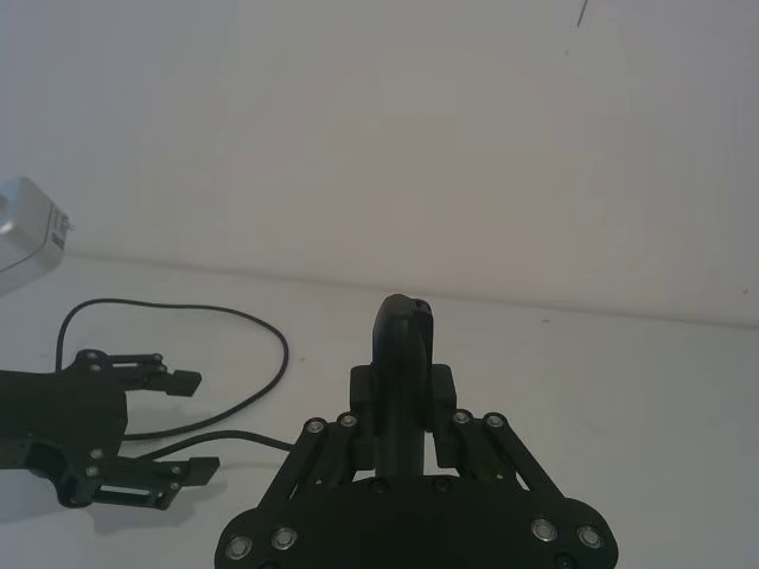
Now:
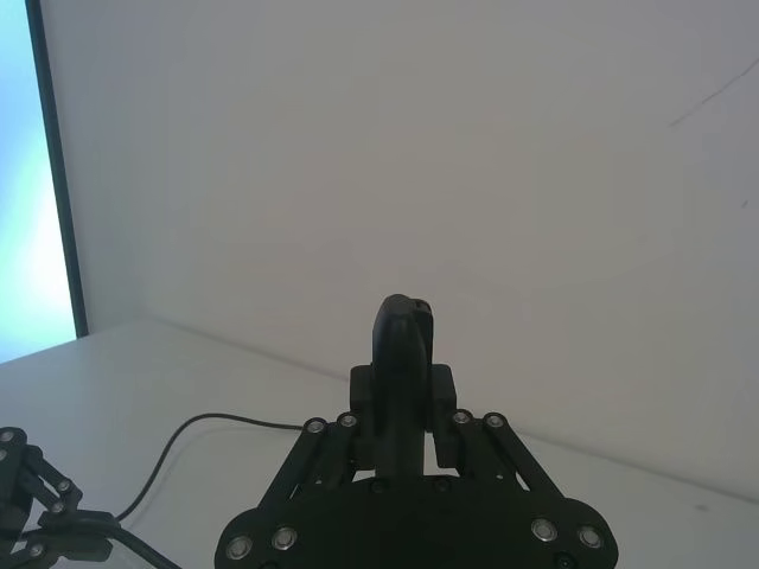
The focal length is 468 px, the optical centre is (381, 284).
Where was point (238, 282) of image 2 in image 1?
[94, 183]
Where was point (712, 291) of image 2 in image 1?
[547, 134]
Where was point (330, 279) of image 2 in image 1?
[198, 166]
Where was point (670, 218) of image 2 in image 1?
[511, 68]
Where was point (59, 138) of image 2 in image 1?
out of view
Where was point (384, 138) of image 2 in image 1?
[235, 0]
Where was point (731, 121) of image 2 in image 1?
out of view
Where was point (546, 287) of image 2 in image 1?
[410, 147]
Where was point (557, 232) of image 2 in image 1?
[416, 91]
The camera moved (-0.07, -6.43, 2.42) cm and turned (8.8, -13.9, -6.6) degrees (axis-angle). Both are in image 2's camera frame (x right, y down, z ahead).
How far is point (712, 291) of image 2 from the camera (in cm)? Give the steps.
Same point in image 1: (547, 134)
Lens distortion: small
With the camera's turn undone = (547, 134) rotated by (-8.8, 13.9, 6.6) degrees = (695, 225)
Parallax in y = 225 - 291 = -66 px
Pixels from centre = 225 - 284 = -59 px
Depth = (focal length * move down - pixels from centre * move ahead) / parallax = (468 * (-6.43) - (-59) * 2.42) / (-66) = (-3009.24 - (-142.78)) / (-66) = -2866.46 / (-66) = 43.4 cm
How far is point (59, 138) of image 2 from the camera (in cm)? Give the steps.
Same point in image 1: out of view, so can't triangulate
Estimated depth: about 79.4 cm
